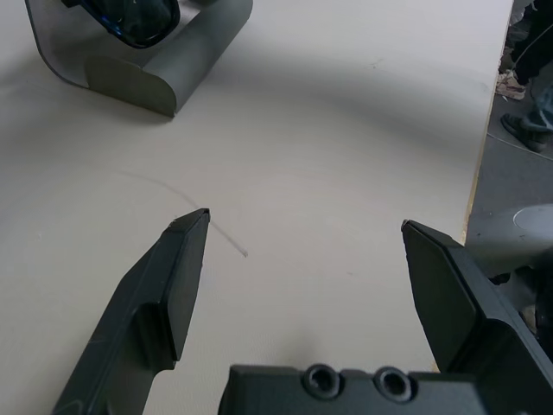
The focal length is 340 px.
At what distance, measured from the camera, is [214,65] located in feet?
0.865

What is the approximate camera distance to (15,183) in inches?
6.64

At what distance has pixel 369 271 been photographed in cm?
18.4

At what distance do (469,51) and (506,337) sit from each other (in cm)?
41.7

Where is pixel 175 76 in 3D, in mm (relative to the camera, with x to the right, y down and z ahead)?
(-62, -82, 207)

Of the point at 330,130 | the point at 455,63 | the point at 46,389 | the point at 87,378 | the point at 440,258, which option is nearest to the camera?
the point at 87,378

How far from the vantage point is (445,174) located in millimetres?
248

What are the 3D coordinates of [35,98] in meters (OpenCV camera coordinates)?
(-0.146, -0.068, 0.204)

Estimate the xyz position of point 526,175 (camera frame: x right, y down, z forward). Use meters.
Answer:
(1.169, -0.161, 1.564)

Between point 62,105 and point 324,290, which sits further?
point 62,105

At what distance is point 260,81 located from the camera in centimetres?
26.4

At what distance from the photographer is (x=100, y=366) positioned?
64 mm

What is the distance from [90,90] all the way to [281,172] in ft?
0.444

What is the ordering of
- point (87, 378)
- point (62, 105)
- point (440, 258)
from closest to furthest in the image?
point (87, 378) < point (440, 258) < point (62, 105)

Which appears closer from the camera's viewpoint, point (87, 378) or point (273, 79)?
point (87, 378)

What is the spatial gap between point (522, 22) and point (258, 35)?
2092mm

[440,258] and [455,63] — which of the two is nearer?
[440,258]

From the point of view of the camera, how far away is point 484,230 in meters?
0.404

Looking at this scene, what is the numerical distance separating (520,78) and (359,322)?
2310 millimetres

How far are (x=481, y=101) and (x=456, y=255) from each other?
0.981 feet

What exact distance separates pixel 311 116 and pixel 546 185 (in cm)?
180.2

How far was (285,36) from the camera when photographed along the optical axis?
0.314 m

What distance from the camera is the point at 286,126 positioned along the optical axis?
0.239 meters
